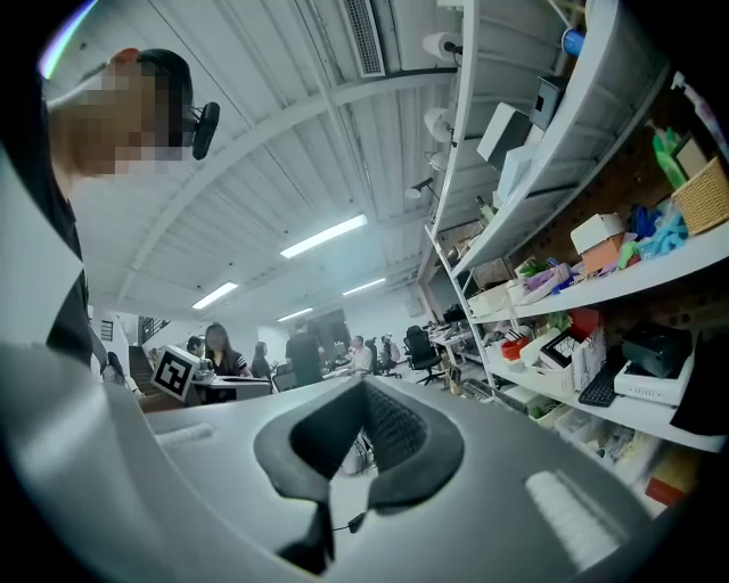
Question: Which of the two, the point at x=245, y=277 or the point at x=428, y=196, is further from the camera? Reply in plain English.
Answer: The point at x=245, y=277.

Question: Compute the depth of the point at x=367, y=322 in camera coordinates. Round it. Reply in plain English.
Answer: Estimated at 4.7 m.

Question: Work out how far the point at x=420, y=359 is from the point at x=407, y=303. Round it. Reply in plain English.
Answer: approx 2.0 m

